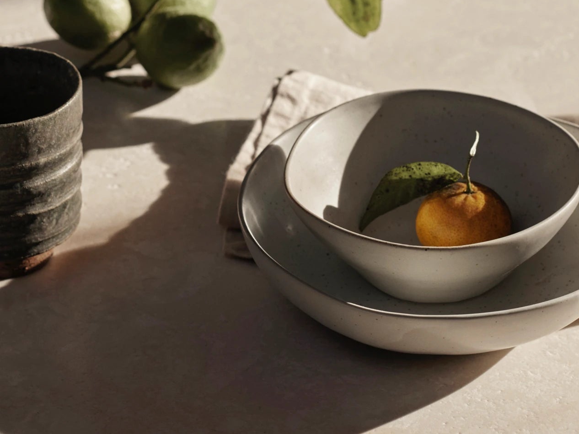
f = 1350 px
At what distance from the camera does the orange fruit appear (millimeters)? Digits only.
734
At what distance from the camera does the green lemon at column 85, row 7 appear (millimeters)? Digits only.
987
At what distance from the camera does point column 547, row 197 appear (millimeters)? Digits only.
787
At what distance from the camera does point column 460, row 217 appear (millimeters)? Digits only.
734
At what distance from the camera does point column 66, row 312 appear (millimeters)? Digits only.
770
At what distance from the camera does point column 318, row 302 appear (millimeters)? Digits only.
706
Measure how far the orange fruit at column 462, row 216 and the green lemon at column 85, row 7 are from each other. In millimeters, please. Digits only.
381
